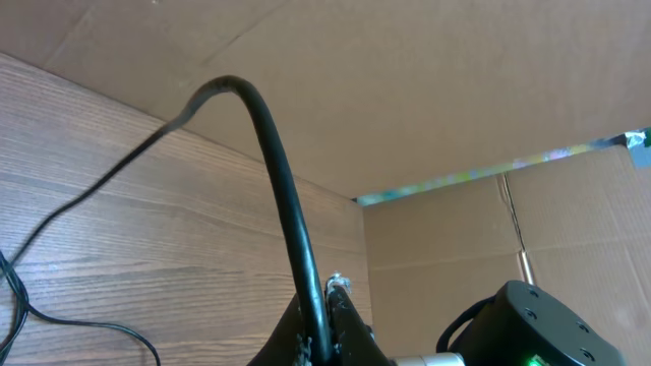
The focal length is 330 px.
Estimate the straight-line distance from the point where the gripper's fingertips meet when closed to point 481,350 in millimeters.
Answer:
129

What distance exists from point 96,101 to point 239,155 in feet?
0.94

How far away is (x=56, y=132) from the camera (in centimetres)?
46.6

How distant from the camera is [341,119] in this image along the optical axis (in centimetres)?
64.1

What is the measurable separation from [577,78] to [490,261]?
48.6 centimetres

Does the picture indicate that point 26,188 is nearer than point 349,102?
Yes

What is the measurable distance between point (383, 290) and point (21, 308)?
33.10 inches

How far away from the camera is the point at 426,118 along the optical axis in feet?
2.12

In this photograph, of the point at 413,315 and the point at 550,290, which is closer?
the point at 550,290

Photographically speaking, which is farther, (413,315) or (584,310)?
(413,315)

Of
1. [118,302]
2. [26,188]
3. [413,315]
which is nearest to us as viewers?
[26,188]

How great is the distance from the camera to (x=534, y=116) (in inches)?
25.66

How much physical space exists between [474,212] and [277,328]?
37.20 inches

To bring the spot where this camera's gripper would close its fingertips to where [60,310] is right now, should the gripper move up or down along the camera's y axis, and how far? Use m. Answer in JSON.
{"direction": "down", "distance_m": 0.129}

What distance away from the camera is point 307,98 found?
57.6cm

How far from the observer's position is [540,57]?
49.7cm

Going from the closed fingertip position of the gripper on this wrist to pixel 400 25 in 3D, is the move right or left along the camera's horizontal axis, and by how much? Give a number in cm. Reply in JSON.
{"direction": "right", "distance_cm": 9.9}

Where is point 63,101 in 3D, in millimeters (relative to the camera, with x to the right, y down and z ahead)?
(-389, -122, 483)

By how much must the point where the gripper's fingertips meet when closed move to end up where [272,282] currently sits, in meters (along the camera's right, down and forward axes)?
(-0.117, 0.180, 0.621)

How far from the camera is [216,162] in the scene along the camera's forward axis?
0.68 meters

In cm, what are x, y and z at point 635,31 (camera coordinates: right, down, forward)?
(42.8, -21.2, 45.6)

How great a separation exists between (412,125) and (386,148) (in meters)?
0.11

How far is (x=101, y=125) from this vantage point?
518mm

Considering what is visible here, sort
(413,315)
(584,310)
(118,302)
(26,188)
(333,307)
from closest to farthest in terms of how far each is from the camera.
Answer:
(333,307)
(26,188)
(118,302)
(584,310)
(413,315)

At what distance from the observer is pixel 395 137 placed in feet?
2.35

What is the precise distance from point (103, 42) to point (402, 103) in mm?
467

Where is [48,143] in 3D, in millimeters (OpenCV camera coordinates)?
(-387, -55, 454)
